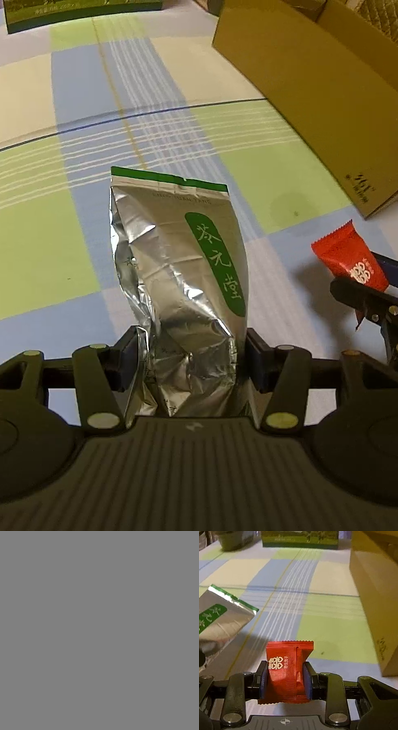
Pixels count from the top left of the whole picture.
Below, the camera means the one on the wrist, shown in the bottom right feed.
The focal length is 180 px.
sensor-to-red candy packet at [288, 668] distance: 5.3 in.
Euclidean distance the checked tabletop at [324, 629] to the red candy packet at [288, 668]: 6.7 in.
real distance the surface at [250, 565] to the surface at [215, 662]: 13.6 in.
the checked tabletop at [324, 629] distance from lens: 11.6 in.
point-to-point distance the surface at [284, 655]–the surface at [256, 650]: 5.0 in.
